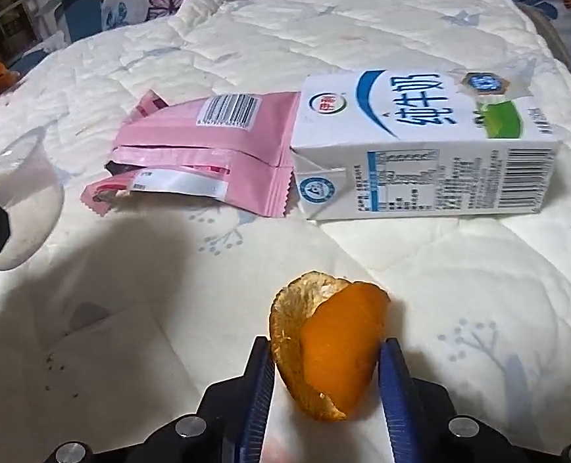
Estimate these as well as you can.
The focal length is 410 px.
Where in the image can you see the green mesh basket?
I can't answer that: there isn't a green mesh basket in the photo.
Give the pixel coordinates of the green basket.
The camera can't see the green basket from here.
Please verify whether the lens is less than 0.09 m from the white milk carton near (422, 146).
No
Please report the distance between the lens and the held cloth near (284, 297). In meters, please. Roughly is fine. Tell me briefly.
I can't tell, because I don't see any held cloth.
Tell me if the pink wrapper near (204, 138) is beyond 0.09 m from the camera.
Yes
